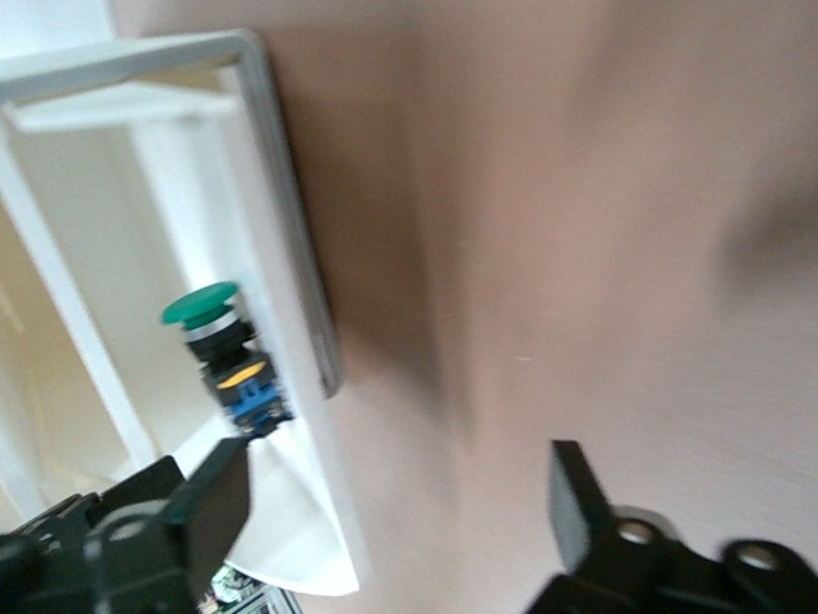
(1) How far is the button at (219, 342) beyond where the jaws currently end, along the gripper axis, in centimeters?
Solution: Approximately 14.5 cm.
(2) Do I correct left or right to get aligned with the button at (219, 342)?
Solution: Left.
